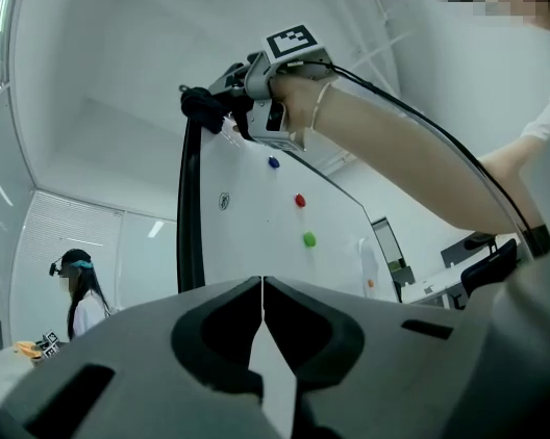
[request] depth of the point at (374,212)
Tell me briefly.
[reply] The depth of the point at (374,212) is 226.0 cm.
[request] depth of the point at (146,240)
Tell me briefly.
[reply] The depth of the point at (146,240) is 156.1 cm.
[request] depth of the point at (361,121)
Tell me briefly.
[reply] The depth of the point at (361,121) is 14.4 cm.
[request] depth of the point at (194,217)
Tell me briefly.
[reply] The depth of the point at (194,217) is 13.1 cm.
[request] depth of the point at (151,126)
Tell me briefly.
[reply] The depth of the point at (151,126) is 176.3 cm.
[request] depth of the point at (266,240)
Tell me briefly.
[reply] The depth of the point at (266,240) is 19.5 cm.
